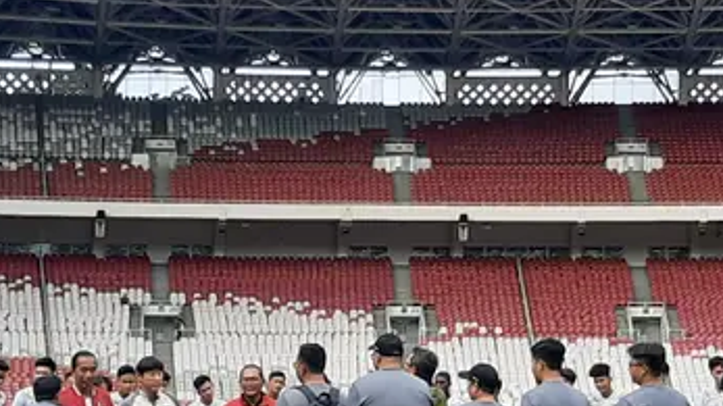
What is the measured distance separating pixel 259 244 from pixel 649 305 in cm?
1283

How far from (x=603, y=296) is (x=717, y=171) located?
5.74 metres

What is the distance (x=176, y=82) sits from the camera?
199 ft

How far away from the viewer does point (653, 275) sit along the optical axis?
5849 cm

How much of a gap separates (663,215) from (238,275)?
528 inches

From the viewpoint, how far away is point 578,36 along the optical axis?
185 feet

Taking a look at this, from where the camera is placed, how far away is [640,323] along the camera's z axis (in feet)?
184

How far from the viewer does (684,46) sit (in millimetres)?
57923

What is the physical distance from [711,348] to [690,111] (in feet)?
32.8

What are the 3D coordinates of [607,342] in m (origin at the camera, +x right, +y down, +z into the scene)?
(7.33, 4.16, 54.90)

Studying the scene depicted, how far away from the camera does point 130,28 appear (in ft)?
185

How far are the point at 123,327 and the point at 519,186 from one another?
13353 mm

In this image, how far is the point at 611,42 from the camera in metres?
58.1

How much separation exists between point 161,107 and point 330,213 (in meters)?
7.50

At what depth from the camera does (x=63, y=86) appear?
196 ft

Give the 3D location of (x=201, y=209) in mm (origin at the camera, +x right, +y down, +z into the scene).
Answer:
(-4919, 191, 56550)

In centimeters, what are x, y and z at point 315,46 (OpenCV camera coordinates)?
(-145, -496, 5846)

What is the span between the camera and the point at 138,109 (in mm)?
60157
